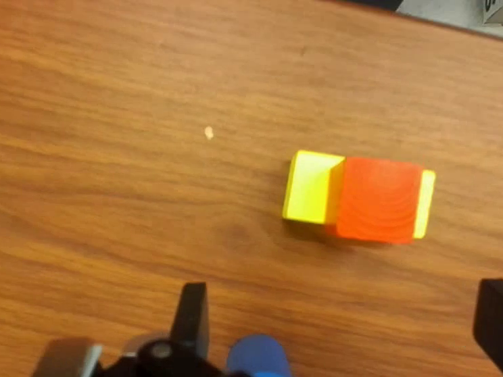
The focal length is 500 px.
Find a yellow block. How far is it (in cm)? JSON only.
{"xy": [306, 194], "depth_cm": 21.8}
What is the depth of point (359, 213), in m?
0.190
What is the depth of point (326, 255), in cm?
25.2
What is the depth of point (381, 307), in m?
0.255
